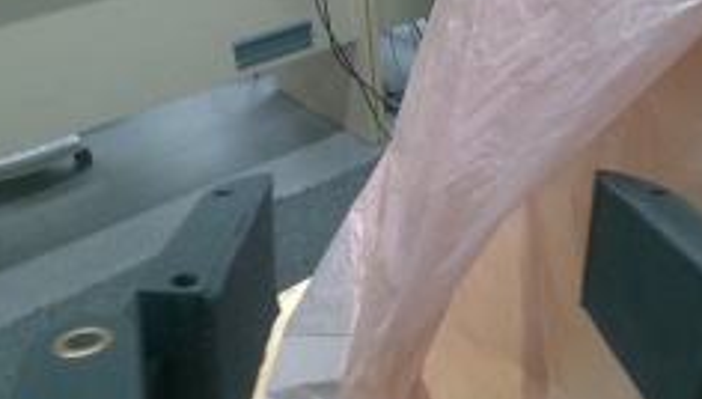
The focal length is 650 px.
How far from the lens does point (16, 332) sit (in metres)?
1.34

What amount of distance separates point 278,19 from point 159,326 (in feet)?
5.01

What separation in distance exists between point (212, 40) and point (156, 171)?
53.3cm

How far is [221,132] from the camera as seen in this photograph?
200.6cm

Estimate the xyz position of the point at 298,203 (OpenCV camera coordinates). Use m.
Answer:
(-0.131, 0.010, 1.639)

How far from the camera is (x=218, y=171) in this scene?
1.81m

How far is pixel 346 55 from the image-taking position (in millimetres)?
1733

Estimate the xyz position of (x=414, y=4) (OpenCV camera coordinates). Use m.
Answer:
(0.174, -0.530, 1.735)

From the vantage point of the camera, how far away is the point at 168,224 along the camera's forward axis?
1.61 meters

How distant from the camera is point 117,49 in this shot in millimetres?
1344

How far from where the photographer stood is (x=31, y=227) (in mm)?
1659

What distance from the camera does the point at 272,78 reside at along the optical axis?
2.29m

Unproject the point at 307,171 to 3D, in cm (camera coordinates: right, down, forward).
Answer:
(-11.7, -7.8, 176.6)

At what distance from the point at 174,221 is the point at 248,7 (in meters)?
0.56

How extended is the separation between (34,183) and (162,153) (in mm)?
361

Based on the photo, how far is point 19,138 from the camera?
1.32 meters
